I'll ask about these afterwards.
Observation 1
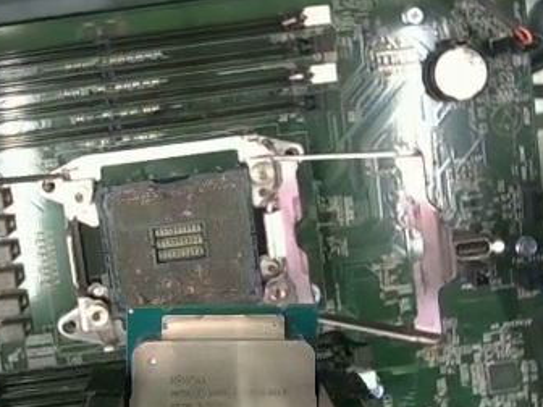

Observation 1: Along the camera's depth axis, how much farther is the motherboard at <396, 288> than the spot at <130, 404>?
121 mm
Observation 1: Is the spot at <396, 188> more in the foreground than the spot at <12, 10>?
no
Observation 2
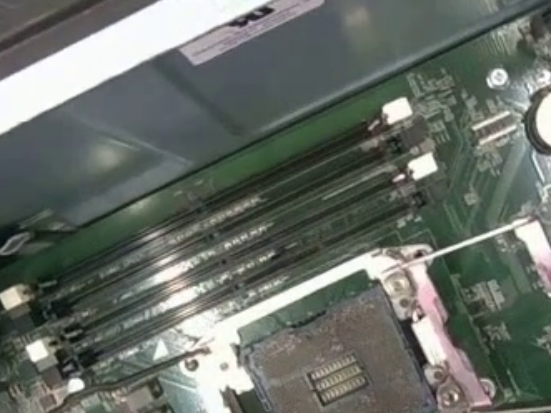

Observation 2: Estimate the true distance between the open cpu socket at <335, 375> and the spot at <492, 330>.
61 mm
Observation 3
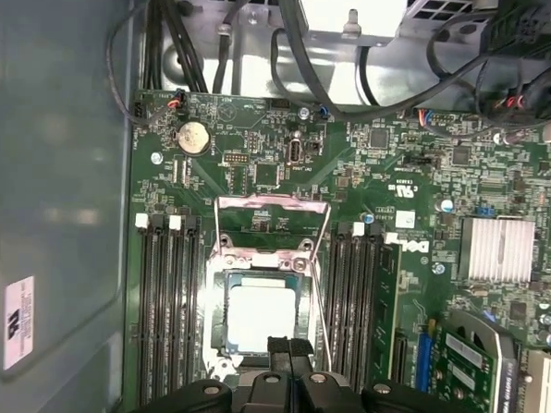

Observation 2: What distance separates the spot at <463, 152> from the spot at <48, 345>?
164 mm
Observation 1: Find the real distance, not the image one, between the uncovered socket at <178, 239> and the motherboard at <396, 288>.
89 mm
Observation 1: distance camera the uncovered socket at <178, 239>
248 mm
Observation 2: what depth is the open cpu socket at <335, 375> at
240 mm
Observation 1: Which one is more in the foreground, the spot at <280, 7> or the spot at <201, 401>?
the spot at <201, 401>
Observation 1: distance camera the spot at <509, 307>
274 mm
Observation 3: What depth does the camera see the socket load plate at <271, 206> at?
247 mm
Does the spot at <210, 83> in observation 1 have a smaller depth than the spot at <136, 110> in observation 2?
no
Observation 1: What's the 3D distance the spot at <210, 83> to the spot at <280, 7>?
39 mm
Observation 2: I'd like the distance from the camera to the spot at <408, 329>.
237 mm
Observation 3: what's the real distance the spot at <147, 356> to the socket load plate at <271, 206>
132 mm
